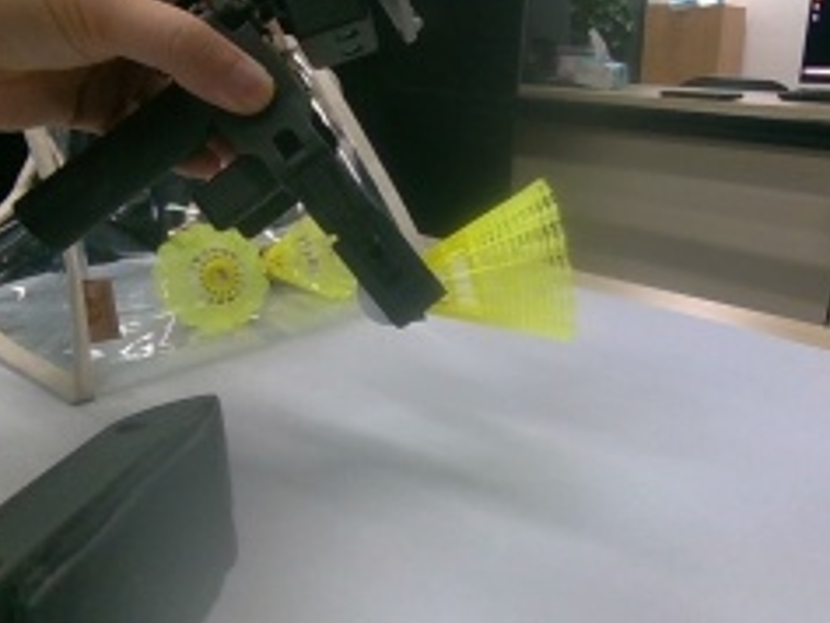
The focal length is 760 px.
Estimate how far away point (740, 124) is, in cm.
122.4
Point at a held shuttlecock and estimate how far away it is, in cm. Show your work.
Pixel: (509, 264)
Edges: (434, 274), (566, 257)
Span in the image = √((566 − 434)² + (274 − 257)²) = 133 px
Physical span ≈ 5.2 cm
Distance from the camera = focal length × physical span ÷ span in the image = 760 × 5.2 ÷ 133 = 29.7 cm
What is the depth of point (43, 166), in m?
0.360
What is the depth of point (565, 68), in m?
1.544
